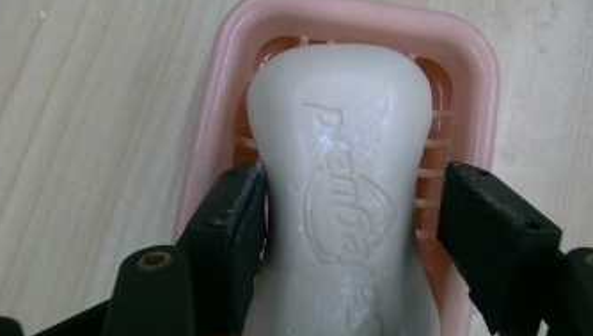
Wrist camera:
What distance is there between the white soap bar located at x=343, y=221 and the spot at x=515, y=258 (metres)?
0.03 m
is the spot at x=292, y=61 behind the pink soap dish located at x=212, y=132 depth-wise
no
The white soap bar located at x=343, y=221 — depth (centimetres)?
8 cm
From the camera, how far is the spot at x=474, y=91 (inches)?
4 in
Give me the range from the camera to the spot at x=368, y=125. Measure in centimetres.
8 cm
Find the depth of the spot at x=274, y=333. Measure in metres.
0.08 m
